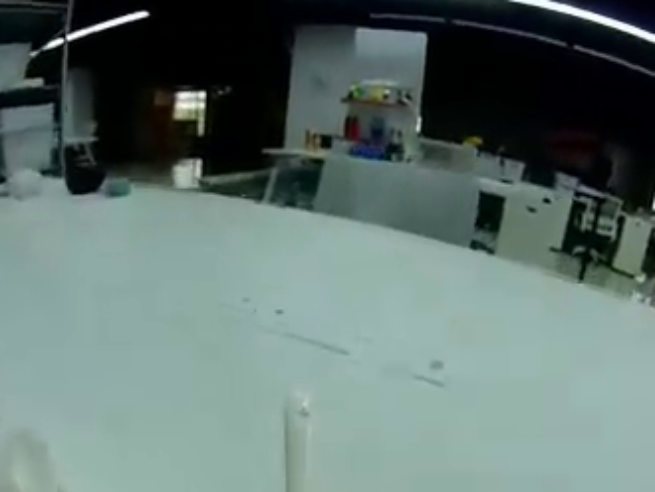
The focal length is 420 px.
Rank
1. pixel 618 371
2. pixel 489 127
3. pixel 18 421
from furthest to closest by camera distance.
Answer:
pixel 489 127 → pixel 618 371 → pixel 18 421

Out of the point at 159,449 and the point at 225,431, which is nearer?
the point at 159,449

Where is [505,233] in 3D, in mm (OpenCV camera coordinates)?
(1272, -129, 2837)

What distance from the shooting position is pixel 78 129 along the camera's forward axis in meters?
5.011

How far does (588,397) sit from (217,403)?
1.341ft

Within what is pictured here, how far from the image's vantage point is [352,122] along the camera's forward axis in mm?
4013

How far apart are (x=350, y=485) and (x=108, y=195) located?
45.60 inches

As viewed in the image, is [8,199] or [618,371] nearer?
[618,371]

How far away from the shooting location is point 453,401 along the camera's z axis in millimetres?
373

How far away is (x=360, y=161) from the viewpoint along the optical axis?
1.183 meters

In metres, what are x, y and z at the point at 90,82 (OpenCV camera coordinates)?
(-3.178, -2.431, 4.867)

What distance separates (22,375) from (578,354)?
0.679 metres

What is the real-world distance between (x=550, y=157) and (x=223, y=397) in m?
5.374

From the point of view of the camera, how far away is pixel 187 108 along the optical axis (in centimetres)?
524.5

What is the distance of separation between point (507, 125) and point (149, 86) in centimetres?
461.4

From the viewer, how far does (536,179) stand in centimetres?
481.7

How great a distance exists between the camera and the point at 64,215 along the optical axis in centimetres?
90.9

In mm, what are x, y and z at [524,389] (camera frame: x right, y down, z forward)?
(220, 148, 405)

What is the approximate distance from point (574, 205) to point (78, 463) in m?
5.353

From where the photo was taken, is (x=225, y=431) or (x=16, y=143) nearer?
(x=225, y=431)

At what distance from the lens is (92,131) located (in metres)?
5.076

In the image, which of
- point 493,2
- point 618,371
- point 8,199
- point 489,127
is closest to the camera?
point 618,371

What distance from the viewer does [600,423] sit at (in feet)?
1.151
